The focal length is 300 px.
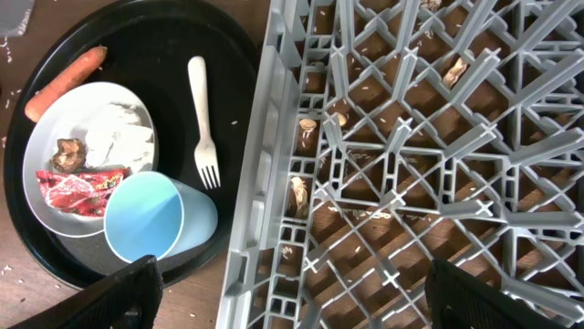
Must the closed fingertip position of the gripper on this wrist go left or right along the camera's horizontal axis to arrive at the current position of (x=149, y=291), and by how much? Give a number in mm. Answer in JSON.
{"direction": "left", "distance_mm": 41}

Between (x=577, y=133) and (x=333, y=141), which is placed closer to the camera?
(x=577, y=133)

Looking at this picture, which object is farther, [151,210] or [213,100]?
[213,100]

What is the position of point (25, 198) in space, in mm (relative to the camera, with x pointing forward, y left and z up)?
(370, 333, -43)

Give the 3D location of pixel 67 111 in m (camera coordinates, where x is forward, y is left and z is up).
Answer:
(0.377, 0.284, 0.067)

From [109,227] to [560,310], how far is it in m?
0.35

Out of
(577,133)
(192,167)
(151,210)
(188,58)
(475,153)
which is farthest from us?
(188,58)

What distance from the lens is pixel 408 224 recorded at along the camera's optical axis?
275 mm

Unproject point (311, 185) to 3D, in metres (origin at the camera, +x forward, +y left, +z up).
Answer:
(0.299, -0.022, -0.022)

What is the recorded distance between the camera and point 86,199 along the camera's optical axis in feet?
1.14

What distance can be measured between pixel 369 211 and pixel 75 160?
343 millimetres

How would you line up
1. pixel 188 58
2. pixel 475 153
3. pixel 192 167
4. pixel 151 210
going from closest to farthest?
pixel 475 153, pixel 151 210, pixel 192 167, pixel 188 58

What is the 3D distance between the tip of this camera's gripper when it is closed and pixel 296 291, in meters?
0.21

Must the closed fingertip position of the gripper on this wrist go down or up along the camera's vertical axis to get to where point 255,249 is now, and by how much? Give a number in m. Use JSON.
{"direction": "down", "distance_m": 0.033}

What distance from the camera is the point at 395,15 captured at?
1.019 ft

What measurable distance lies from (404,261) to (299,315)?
0.358ft

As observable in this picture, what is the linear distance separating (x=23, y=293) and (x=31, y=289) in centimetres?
1.3

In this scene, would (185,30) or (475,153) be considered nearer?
(475,153)

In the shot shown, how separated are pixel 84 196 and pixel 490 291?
0.41 m

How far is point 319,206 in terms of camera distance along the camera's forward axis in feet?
0.97

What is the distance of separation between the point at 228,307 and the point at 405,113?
9.23 inches

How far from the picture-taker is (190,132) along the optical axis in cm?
34.7

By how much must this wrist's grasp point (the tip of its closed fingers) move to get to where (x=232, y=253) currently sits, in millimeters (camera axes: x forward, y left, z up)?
(116, 41, -29)

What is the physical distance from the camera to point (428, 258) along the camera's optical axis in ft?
0.88

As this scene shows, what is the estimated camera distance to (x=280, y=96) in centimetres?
26.0

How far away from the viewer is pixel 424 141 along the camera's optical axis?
0.930 feet

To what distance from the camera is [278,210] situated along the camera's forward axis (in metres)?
0.28
